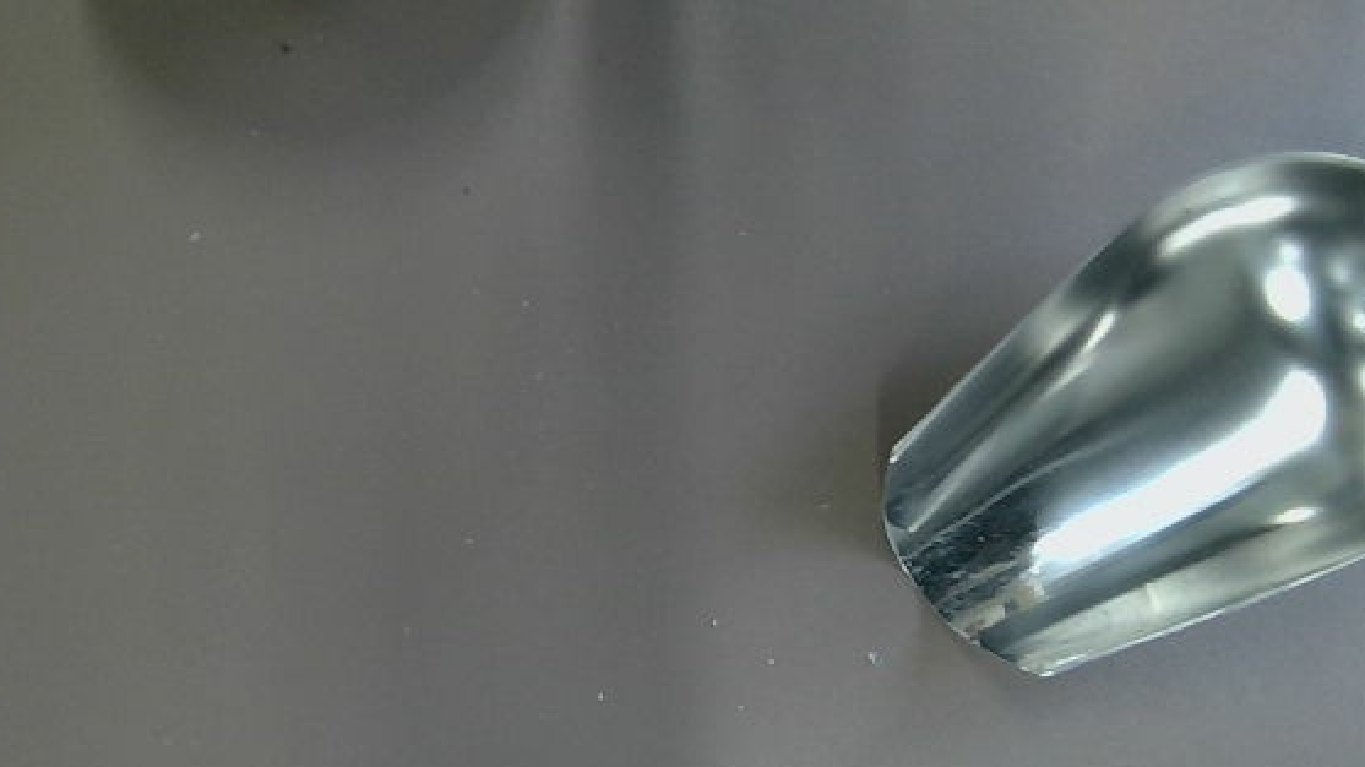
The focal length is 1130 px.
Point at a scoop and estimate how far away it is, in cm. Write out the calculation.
Pixel: (1251, 393)
Endpoints: (1139, 216), (1282, 589)
Apparent size = √((1282 - 1139)² + (589 - 216)²) = 399 px
Real size ≈ 9.6 cm
Distance from the camera = focal length · real size / apparent size = 1130 · 9.6 / 399 = 27.2 cm
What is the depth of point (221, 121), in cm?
31.7
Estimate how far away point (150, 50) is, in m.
0.318
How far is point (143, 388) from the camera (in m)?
0.319
